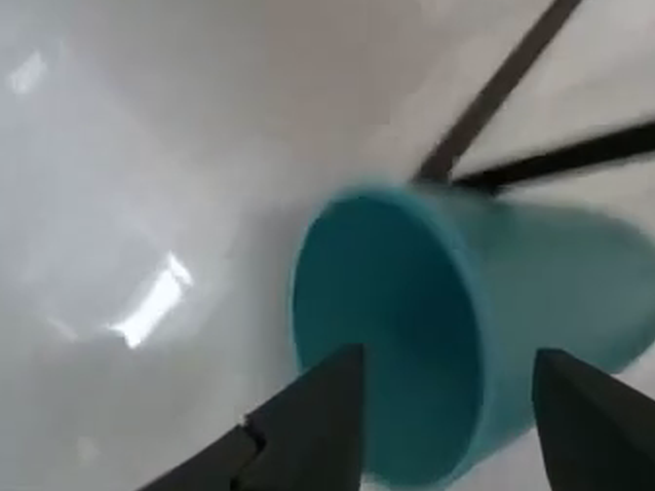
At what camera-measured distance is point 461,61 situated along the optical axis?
0.262 m

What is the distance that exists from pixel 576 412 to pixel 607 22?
28.5 cm

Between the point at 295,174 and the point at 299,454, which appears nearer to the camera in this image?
the point at 299,454

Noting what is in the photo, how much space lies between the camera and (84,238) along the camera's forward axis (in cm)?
18.8

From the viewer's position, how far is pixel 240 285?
209mm

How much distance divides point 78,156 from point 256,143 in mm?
55

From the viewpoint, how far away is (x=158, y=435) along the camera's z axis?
18.9 centimetres

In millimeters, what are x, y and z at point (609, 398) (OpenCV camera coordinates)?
(37, 20, 79)

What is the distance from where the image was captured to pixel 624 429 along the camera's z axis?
70mm

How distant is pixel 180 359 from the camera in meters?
0.196

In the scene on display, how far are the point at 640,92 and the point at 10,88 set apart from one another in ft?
0.938

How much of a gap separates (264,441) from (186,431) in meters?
0.132

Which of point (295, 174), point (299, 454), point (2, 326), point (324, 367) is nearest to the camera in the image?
point (299, 454)

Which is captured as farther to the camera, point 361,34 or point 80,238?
point 361,34

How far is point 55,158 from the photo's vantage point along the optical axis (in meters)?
0.188

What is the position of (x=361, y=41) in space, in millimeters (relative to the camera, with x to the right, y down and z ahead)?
(14, -77, 240)

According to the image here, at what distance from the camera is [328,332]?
18.9 centimetres

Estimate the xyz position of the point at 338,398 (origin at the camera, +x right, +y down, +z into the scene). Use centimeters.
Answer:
(0.2, 2.0, 8.3)

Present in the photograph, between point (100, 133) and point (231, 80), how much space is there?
0.046 m

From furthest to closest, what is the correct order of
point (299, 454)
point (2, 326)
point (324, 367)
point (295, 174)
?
point (295, 174)
point (2, 326)
point (324, 367)
point (299, 454)

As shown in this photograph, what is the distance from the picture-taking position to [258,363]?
0.208 meters

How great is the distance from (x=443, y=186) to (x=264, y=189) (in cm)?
7.6
